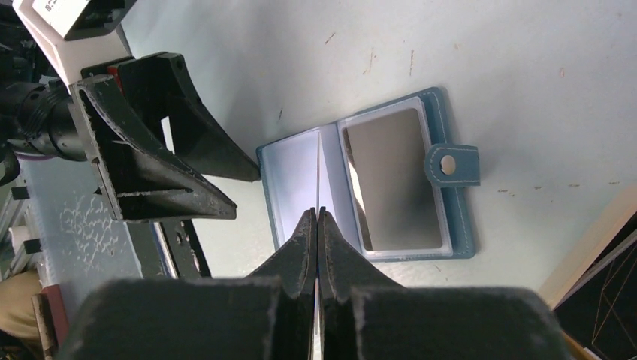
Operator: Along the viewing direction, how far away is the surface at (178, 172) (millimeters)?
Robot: 222mm
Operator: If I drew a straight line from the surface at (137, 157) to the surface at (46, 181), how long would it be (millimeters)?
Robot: 569mm
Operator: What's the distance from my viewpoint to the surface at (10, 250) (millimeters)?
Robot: 730mm
